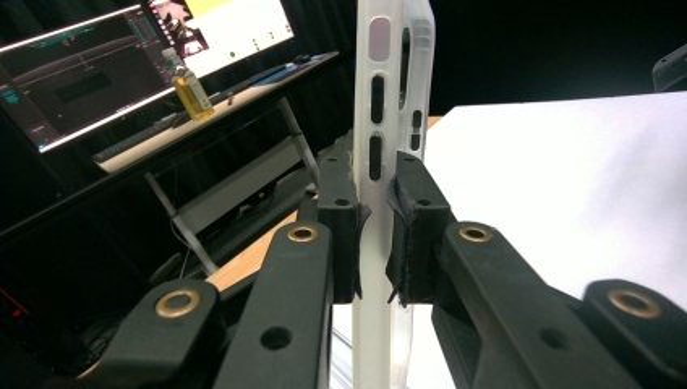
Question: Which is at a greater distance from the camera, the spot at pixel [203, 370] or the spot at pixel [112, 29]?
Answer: spot at pixel [112, 29]

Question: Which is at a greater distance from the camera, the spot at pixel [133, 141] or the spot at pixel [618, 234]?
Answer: spot at pixel [133, 141]

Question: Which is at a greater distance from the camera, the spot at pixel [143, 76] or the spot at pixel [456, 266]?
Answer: spot at pixel [143, 76]

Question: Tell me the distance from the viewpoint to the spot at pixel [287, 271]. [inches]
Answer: 2.6

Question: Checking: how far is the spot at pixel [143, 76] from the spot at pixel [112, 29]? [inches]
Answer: 7.4

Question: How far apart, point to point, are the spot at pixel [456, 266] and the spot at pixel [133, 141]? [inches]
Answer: 56.3

